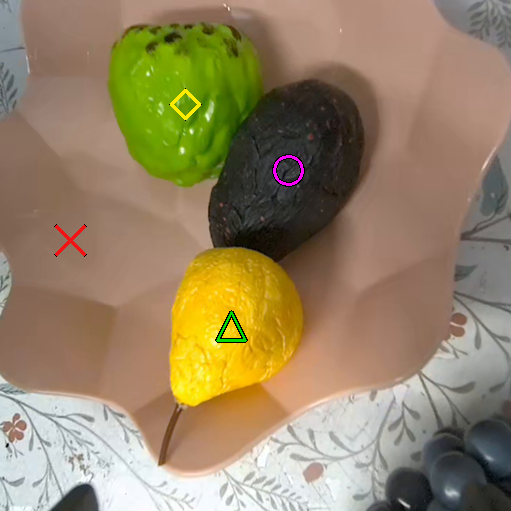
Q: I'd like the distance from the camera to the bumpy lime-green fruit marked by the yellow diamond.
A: About 21 centimeters.
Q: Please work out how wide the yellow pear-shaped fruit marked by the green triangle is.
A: About 5 centimeters.
